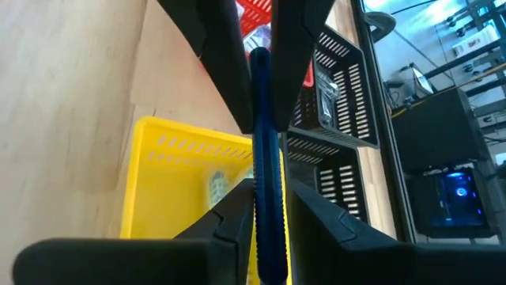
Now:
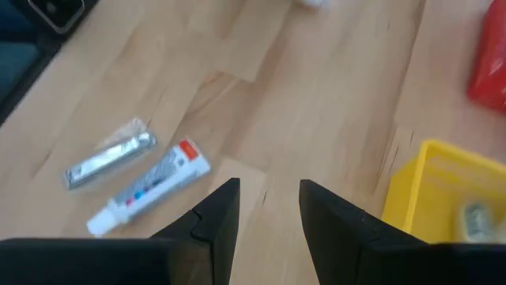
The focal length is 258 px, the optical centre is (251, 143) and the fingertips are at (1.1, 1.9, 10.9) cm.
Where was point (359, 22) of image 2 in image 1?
out of view
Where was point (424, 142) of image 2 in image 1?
[137, 122]
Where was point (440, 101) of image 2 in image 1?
[178, 72]
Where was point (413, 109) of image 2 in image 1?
[150, 83]
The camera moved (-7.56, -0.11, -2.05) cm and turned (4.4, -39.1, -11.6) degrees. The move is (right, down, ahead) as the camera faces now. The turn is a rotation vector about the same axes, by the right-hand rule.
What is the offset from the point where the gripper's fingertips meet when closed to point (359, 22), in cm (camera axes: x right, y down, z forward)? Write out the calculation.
Same point in image 1: out of view, so can't triangulate
Estimated depth: about 27.8 cm
Right of the camera: about 11.8 cm
Down from the camera: about -13.2 cm
Offset = (right, down, depth) - fingertips = (11.8, -13.2, 27.8) - (1.1, 1.9, 10.9) = (10.7, -15.1, 16.9) cm
Would the fingertips close on that exact spot? no
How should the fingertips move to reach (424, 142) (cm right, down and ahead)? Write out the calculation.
Same point in image 1: (137, 122)
Lens distortion: small
Without the rotation = (137, 122) rotated by (-4.4, 39.1, 11.6) degrees = (325, 140)
Disparity in x = 325 - 424 = -99 px
Pixels from centre = 325 - 251 = 74 px
Depth = (focal length * move right - pixels from centre * move ahead) / disparity = (258 * (-7.56) - 74 * (-2.05)) / (-99) = (-1950.48 - (-151.7)) / (-99) = -1798.78 / (-99) = 18.2 cm
Right of the camera = (x - centre x) * depth / focal length = (424 - 251) * 18.2 / 258 = 12.2 cm
Down from the camera = (y - centre y) * depth / focal length = (142 - 143) * 18.2 / 258 = -0.1 cm
Offset = (right, down, depth) - fingertips = (12.2, -0.1, 18.2) - (1.1, 1.9, 10.9) = (11.1, -2.0, 7.3) cm
Would the fingertips close on that exact spot? no
